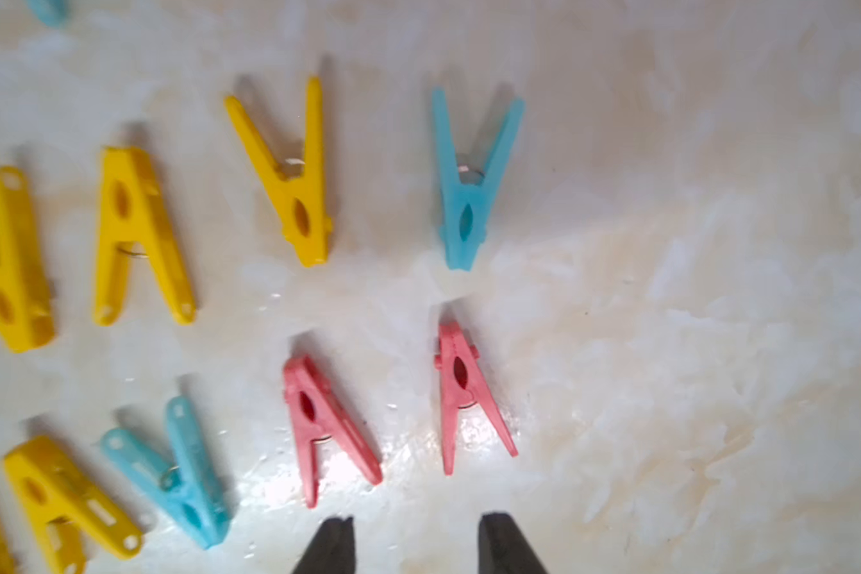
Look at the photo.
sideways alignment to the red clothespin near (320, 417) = 3.4 cm left
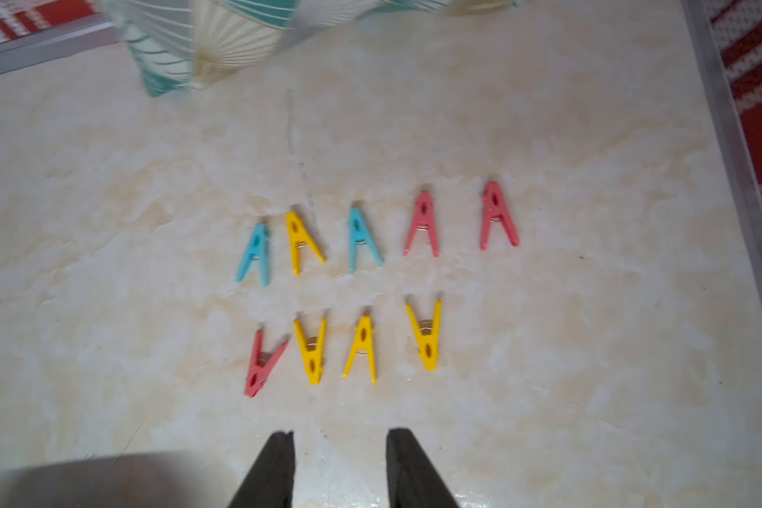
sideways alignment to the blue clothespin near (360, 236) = 2.1 cm right
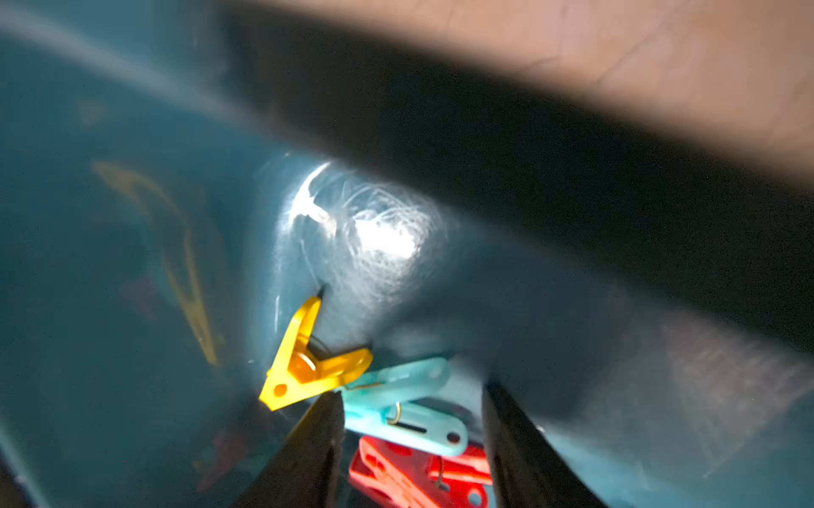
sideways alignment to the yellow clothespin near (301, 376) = 3.9 cm left
